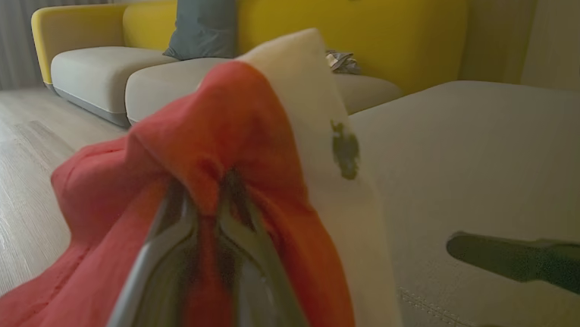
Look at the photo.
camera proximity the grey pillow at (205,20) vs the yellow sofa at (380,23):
The yellow sofa
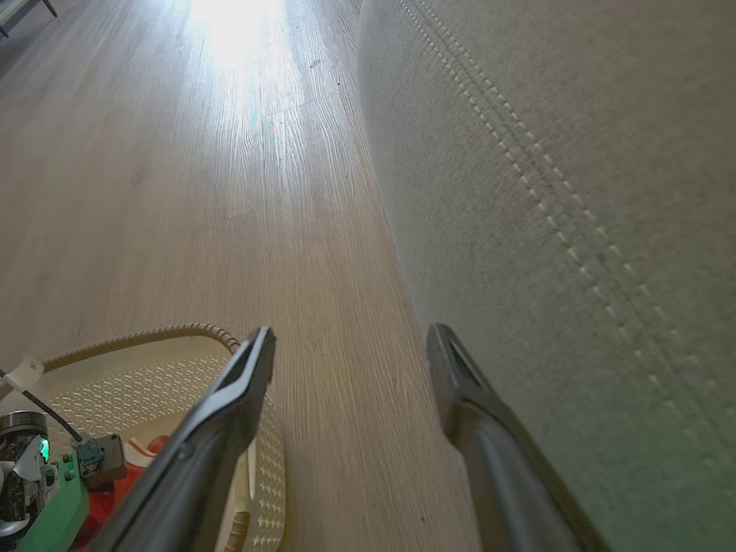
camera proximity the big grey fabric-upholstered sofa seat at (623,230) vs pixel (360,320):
The big grey fabric-upholstered sofa seat at (623,230)
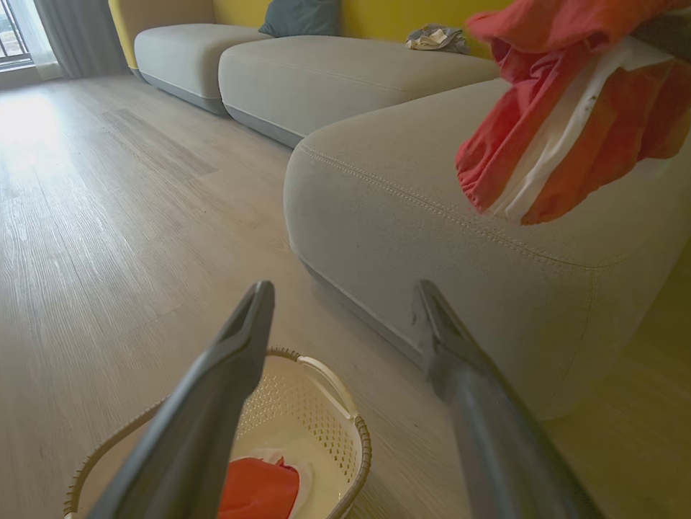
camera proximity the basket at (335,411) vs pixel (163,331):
The basket at (335,411)
